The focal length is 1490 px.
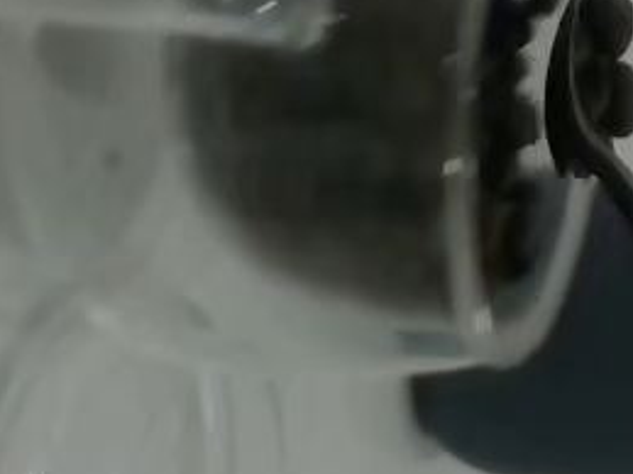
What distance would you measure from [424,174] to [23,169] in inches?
3.00

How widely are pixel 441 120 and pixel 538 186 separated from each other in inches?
1.23

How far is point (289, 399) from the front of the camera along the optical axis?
365 millimetres

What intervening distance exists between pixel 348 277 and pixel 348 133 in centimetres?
2.4

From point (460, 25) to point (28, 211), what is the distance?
8.8cm

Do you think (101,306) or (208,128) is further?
(101,306)

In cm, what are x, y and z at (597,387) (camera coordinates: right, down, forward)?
(7.5, 4.1, 40.4)

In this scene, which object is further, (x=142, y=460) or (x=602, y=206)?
(x=602, y=206)

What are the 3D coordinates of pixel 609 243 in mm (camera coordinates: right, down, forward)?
(79, 2, 413)

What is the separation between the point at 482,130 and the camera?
199 mm

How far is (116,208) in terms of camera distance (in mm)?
247

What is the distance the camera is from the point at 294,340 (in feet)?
0.776

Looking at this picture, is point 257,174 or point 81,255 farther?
point 81,255

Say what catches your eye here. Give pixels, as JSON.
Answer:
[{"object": "spoon bowl", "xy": [590, 91]}]

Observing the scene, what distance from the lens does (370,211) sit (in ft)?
0.665

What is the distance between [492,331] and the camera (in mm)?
213

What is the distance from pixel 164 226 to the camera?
236 millimetres

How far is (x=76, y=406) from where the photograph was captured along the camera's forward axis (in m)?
0.270
